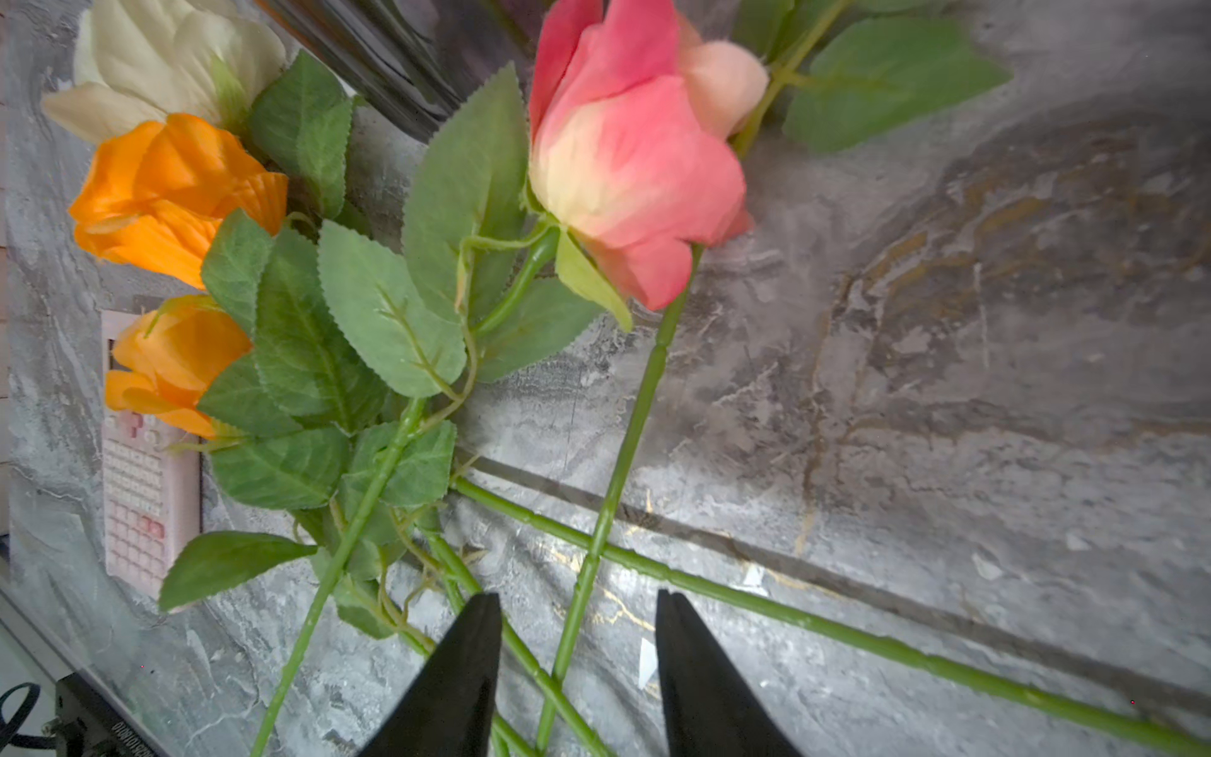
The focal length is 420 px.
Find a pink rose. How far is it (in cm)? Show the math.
Position in the image: (641, 98)
Edge pixels: (531, 135), (740, 166)
Apparent size = sqrt((740 - 531)^2 + (166 - 135)^2) = 211 px
Physical size: about 4.9 cm
Distance from the camera = focal length * physical size / apparent size = 420 * 4.9 / 211 = 9.8 cm
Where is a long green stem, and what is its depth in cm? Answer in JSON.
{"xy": [779, 610], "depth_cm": 13.8}
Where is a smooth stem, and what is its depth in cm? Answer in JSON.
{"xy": [414, 411], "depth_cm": 14.3}
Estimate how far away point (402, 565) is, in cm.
20.1
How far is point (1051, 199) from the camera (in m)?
0.107
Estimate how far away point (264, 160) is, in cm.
19.3
